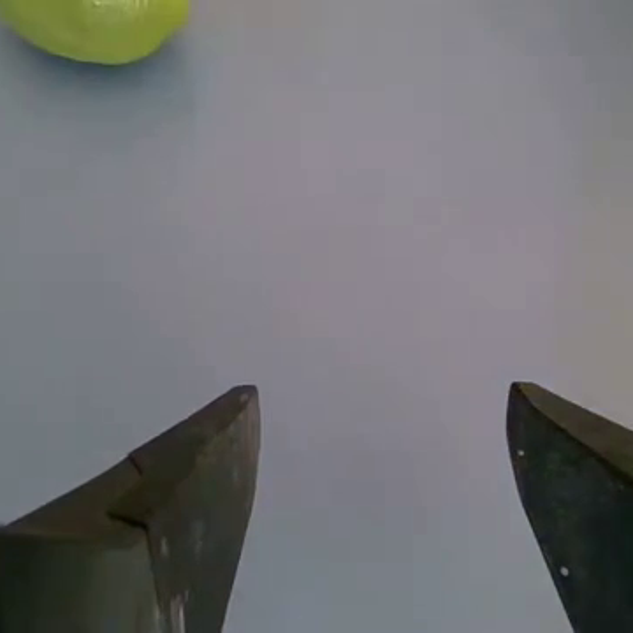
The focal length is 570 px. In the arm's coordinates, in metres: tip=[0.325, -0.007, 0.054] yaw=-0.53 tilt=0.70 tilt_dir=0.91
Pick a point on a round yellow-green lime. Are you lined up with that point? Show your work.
Round yellow-green lime: pixel (104, 32)
Going straight down, the gripper lands at: (340, 451)
Offset right in the image ~ -0.073 m
Offset up in the image ~ 0.115 m
Image right, in the arm's axes = (cos(yaw), sin(yaw)) = (cos(-0.53), sin(-0.53)) = (0.863, -0.506)
Image up, in the arm's axes = (-sin(yaw), cos(yaw)) = (0.506, 0.863)
Move = offset right * image right + offset up * image up = -0.073 * (0.863, -0.506) + 0.115 * (0.506, 0.863) = (-0.005, 0.136) m
New position = tip + move = (0.325, -0.007) + (-0.005, 0.136) = (0.320, 0.129) m
Distance to move = sqrt((-0.005)**2 + 0.136**2) = 0.136 m
Lined up (within 0.02 m)? 0.136 >= 0.02, so no
